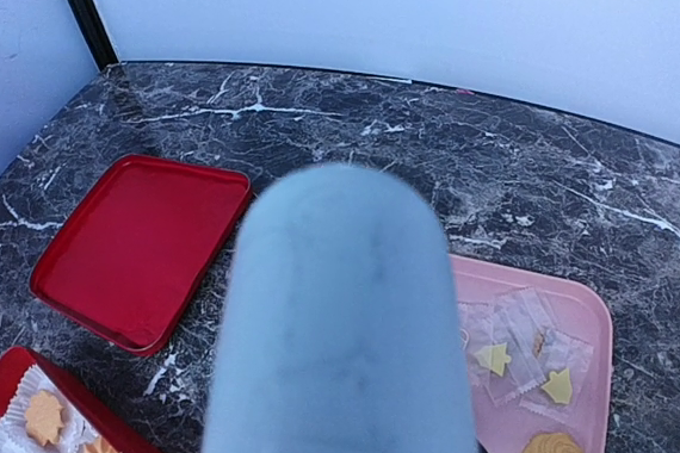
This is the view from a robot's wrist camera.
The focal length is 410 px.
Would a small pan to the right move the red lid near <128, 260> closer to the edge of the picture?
yes

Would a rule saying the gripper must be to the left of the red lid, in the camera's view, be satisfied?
no

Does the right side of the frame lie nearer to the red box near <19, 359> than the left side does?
no

